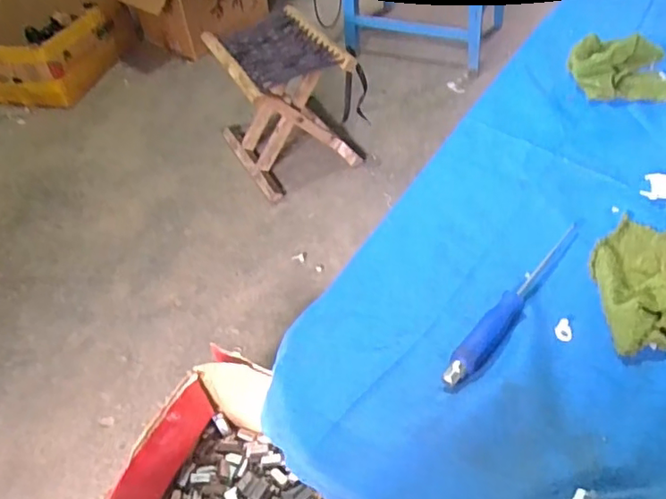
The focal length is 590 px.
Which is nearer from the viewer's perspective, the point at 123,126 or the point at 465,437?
the point at 465,437

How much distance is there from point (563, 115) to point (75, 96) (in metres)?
1.638

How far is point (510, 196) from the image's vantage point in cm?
54.1

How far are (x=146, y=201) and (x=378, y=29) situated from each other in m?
0.954

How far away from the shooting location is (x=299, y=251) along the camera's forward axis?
1.346 meters

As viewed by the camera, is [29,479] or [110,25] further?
[110,25]

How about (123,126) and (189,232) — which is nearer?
(189,232)

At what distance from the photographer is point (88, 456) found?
105.9 centimetres

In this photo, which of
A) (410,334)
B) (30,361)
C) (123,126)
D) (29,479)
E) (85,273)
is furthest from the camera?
(123,126)

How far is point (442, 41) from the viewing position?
74.56 inches

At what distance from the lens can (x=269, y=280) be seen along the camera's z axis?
51.83 inches

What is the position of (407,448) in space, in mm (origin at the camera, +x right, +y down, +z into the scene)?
(48, 130, 383)

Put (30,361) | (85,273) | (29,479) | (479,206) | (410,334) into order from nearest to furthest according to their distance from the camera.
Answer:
(410,334) → (479,206) → (29,479) → (30,361) → (85,273)

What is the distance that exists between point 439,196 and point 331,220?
2.889ft

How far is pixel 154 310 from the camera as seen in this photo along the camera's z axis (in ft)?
4.196

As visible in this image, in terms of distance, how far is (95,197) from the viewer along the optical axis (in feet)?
5.031

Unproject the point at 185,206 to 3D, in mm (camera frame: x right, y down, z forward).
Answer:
(-370, -109, 1483)

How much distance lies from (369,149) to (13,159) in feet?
3.251

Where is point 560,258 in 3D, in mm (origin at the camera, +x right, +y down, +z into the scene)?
(185, 8, 477)

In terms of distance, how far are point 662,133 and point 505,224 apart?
0.206 metres

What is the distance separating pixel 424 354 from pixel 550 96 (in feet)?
1.183

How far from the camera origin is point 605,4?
0.758m

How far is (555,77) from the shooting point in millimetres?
653
